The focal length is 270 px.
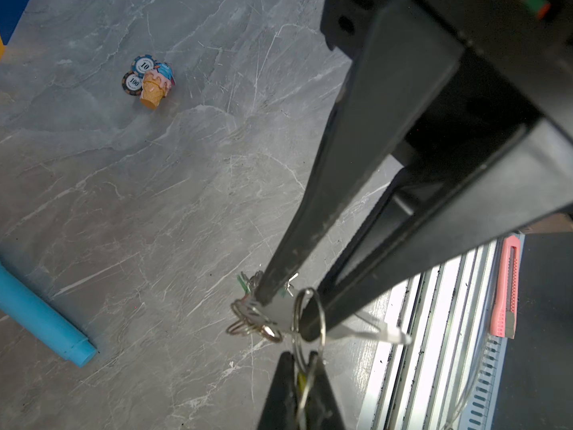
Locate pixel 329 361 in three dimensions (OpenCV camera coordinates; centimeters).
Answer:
(6.3, 19.9, 38.9)

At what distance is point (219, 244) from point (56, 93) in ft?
1.140

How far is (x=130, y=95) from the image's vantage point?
44.6cm

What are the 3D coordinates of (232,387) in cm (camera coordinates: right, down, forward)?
(-7.6, 22.9, 39.0)

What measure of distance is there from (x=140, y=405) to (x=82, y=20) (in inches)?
22.58

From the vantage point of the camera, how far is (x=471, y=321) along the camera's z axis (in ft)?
1.289

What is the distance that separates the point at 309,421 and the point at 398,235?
48mm

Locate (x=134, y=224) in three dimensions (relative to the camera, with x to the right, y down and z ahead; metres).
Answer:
(-0.228, 0.013, 0.421)

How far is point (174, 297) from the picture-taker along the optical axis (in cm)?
40.7

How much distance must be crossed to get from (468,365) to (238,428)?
1.124 ft

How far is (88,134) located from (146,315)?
10.96 inches

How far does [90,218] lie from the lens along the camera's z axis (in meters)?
0.424

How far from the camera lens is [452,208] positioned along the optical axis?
0.063 m

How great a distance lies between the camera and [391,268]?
0.071 m

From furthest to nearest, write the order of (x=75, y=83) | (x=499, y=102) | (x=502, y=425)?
(x=75, y=83), (x=502, y=425), (x=499, y=102)

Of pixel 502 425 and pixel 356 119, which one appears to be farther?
pixel 502 425

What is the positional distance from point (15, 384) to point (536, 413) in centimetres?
74.4

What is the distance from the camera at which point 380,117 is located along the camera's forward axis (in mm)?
62

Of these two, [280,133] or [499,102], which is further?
[280,133]

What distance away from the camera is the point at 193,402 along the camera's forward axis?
389 mm

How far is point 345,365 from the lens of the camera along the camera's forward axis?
1.273 ft

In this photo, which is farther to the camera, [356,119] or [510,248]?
[510,248]

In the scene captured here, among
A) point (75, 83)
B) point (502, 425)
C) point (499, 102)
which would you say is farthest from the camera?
point (75, 83)
